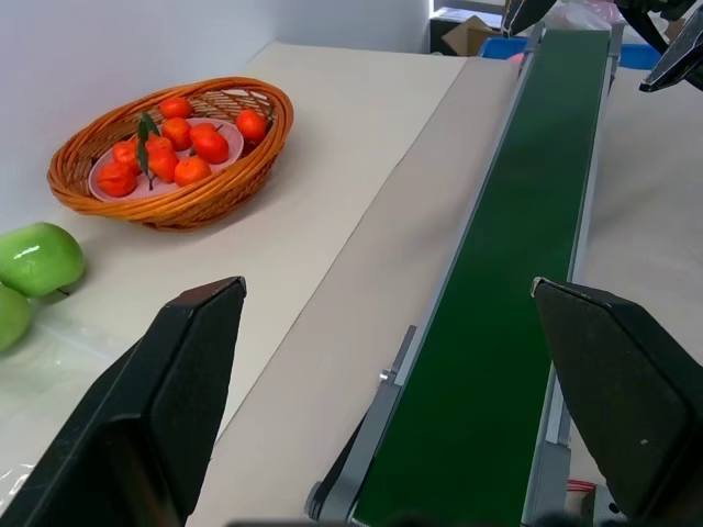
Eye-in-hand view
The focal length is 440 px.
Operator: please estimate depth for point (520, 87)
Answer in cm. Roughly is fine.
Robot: The camera is 48 cm from point (520, 87).
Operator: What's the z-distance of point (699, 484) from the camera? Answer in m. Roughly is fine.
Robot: It's about 0.06 m away.
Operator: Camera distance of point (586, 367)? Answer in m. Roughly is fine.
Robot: Roughly 0.08 m.
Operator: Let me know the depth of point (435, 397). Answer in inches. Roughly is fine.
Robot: Maybe 10 in.
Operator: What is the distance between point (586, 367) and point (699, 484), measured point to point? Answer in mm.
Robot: 25 mm
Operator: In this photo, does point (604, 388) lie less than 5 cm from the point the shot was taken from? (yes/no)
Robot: no
